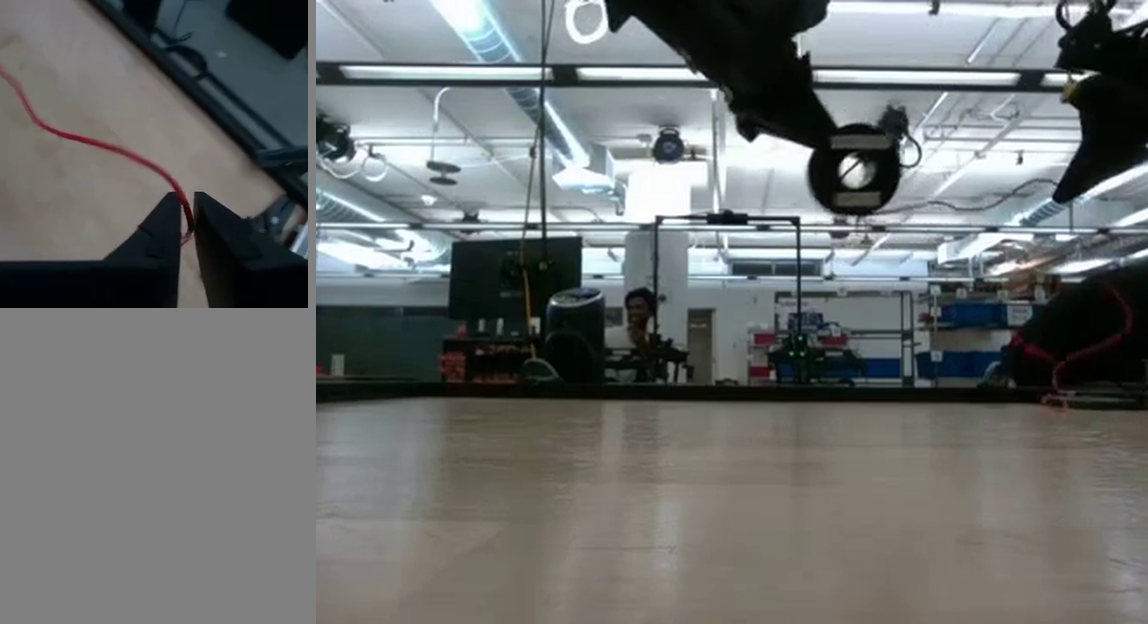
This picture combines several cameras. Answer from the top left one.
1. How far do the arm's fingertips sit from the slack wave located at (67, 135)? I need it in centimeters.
24.8 cm
